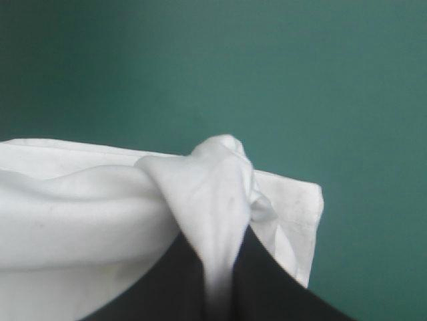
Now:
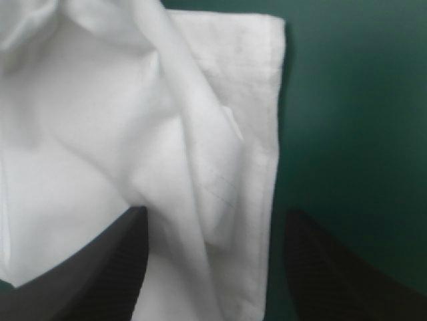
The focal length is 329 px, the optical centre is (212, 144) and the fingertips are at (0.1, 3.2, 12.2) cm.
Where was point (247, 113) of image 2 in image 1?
[294, 244]
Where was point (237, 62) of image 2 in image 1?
[293, 209]
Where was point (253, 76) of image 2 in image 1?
[306, 220]
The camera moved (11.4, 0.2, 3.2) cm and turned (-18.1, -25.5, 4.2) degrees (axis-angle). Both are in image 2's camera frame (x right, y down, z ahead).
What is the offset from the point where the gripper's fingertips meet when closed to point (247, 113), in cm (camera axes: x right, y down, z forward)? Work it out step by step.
Same point in image 1: (294, 244)
Lens distortion: small
Corrected for the turn = (294, 244) rotated by (18.1, 25.5, -4.2) degrees = (480, 133)
Shift in x = 480 - 247 = 233 px
Pixels from centre = 480 - 212 = 268 px
Depth = (focal length * move right - pixels from centre * move ahead) / shift = (329 * 11.4 - 268 * 3.2) / 233 = (3750.6 - 857.6) / 233 = 2893 / 233 = 12.4 cm
Right of the camera = (x - centre x) * depth / focal length = (247 - 212) * 12.4 / 329 = 1.3 cm
Down from the camera = (y - centre y) * depth / focal length = (113 - 144) * 12.4 / 329 = -1.2 cm
Offset = (right, down, depth) - fingertips = (1.3, -1.2, 12.4) - (0.1, 3.2, 12.2) = (1.2, -4.4, 0.2) cm
Between the fingers? no
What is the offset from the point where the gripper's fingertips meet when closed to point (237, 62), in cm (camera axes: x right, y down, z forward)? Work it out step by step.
Same point in image 1: (293, 209)
Lens distortion: small
Corrected for the turn = (293, 209) rotated by (18.1, 25.5, -4.2) degrees = (482, 91)
Shift in x = 482 - 237 = 245 px
Pixels from centre = 482 - 212 = 270 px
Depth = (focal length * move right - pixels from centre * move ahead) / shift = (329 * 11.4 - 270 * 3.2) / 245 = (3750.6 - 864) / 245 = 2886.6 / 245 = 11.8 cm
Right of the camera = (x - centre x) * depth / focal length = (237 - 212) * 11.8 / 329 = 0.9 cm
Down from the camera = (y - centre y) * depth / focal length = (62 - 144) * 11.8 / 329 = -2.9 cm
Offset = (right, down, depth) - fingertips = (0.9, -2.9, 11.8) - (0.1, 3.2, 12.2) = (0.8, -6.1, -0.4) cm
Between the fingers? no
